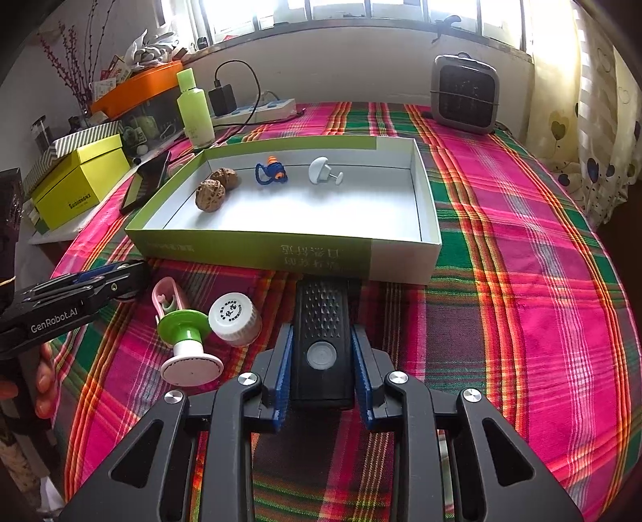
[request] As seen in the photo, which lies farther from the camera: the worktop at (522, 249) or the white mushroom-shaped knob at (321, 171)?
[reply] the white mushroom-shaped knob
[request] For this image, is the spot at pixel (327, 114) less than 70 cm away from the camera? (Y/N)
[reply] Y
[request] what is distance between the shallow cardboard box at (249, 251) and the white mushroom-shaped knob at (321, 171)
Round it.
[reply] 11 cm
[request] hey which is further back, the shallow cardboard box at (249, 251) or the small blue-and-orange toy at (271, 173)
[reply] the small blue-and-orange toy
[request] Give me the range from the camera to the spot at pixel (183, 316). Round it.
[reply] 11 cm
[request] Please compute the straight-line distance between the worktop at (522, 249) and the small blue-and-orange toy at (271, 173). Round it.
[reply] 24 cm
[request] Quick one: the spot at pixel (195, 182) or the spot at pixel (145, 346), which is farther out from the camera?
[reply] the spot at pixel (195, 182)
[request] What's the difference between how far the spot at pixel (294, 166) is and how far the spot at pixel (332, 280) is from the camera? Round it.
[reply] 12 cm
